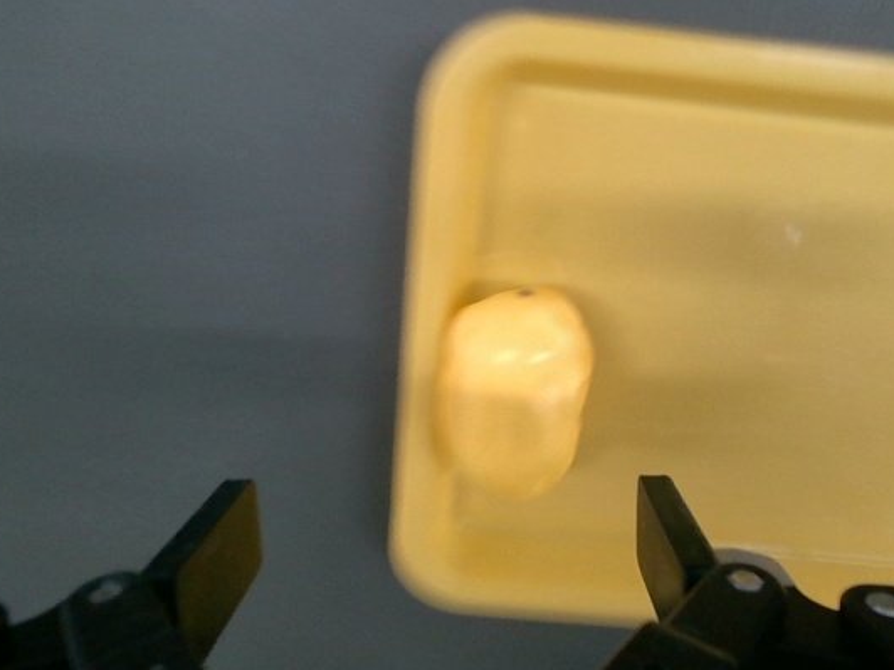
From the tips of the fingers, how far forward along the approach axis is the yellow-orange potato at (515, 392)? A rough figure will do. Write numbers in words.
nine centimetres
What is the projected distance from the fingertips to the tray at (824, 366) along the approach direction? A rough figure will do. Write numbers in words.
fourteen centimetres
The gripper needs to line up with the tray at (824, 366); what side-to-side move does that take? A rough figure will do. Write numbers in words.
right: seventeen centimetres
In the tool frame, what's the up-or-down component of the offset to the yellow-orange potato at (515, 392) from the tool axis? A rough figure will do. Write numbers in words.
up: one centimetre
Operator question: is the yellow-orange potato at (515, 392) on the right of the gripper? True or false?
true
